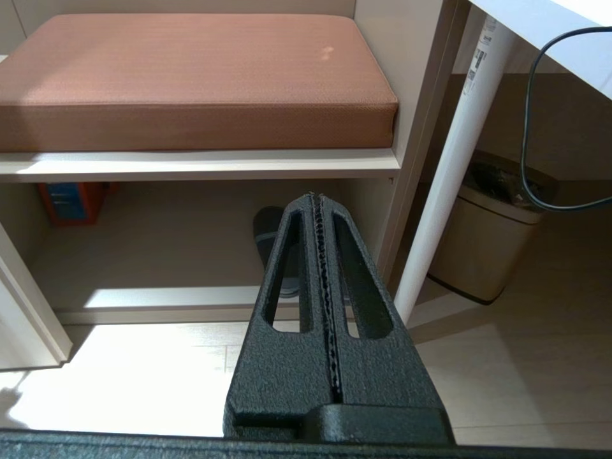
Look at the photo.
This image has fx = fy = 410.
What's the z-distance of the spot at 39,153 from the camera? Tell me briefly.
Roughly 64.9 cm from the viewpoint.

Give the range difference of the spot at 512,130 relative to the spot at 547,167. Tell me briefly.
Looks like -19.0 cm.

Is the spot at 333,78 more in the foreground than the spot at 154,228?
yes

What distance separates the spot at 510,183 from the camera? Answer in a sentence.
I'd say 86.0 cm.

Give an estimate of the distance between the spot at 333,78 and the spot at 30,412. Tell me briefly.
Roughly 84.2 cm in a straight line.

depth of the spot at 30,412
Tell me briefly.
Maybe 75.3 cm.

